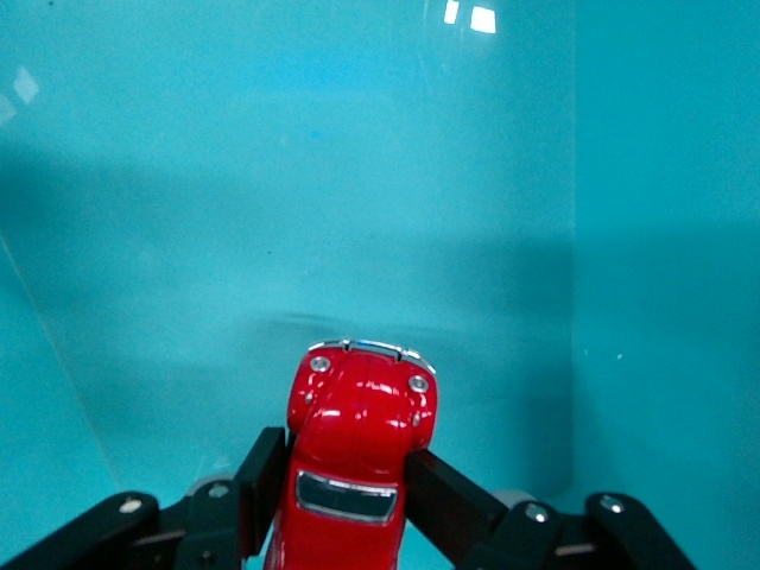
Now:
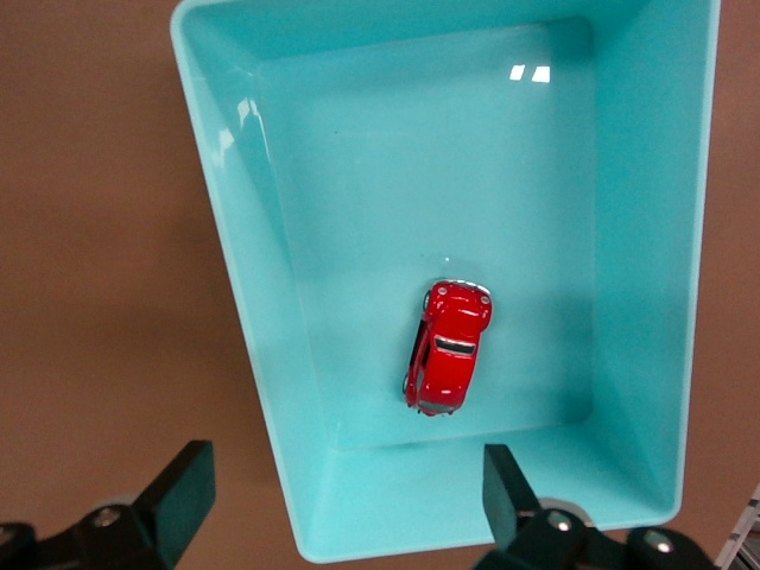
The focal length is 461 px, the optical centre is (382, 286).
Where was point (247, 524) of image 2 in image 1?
out of view
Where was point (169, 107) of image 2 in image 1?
out of view
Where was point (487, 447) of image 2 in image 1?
on the gripper
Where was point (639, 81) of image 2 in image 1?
out of view
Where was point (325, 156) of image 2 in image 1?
[51, 59]
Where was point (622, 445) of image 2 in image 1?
hidden
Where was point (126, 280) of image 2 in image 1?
out of view
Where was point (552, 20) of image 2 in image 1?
out of view
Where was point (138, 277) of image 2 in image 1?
out of view
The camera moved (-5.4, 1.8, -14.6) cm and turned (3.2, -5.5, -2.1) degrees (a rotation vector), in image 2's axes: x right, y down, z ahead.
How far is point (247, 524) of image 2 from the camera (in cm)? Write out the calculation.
Same point in image 1: out of view, so can't triangulate
Depth by eye ≈ 40.9 cm
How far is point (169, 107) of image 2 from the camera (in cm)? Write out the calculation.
Same point in image 1: out of view, so can't triangulate
Depth by eye ≈ 30.2 cm
